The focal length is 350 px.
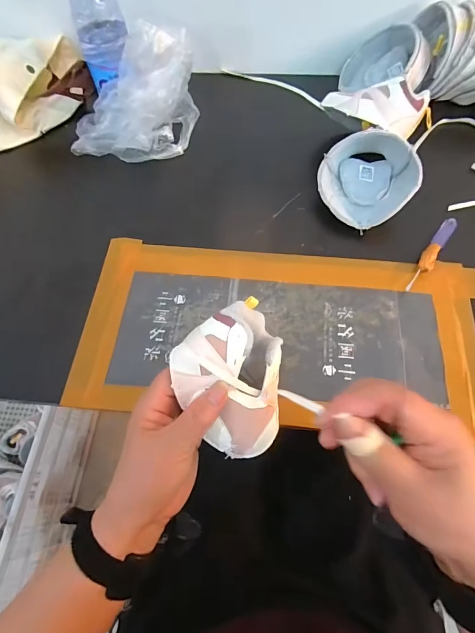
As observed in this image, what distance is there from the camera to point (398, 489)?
0.654ft

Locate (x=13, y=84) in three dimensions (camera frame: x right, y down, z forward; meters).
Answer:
(-0.326, -0.337, 0.506)

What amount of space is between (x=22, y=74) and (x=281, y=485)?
2.286 feet

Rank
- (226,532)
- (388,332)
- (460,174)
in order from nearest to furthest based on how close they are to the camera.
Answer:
(388,332) < (226,532) < (460,174)

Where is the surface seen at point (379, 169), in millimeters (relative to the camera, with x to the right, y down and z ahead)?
(188, -196, 466)

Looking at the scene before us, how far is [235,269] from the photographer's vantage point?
0.43 m

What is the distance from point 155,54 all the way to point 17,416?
1131mm

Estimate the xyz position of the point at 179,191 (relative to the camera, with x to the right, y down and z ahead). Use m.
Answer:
(-0.098, -0.211, 0.589)

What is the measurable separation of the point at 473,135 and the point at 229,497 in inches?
24.69

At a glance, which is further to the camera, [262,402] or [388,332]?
[388,332]

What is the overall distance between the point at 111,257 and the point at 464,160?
20.06 inches

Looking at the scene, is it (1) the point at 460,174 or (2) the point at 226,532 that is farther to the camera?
(1) the point at 460,174

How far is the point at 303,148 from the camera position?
0.61 m

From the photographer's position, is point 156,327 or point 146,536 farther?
point 156,327

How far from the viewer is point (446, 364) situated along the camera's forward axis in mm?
366

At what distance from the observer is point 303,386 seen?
1.178ft

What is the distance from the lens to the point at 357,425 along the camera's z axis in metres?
0.21

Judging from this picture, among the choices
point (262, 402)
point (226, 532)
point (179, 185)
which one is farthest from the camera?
point (179, 185)

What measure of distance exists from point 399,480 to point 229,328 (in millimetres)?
159

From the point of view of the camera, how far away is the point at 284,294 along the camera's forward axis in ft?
1.34

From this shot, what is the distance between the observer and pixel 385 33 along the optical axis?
1.803ft

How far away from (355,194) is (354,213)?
1.13 inches

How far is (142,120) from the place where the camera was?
48.2cm
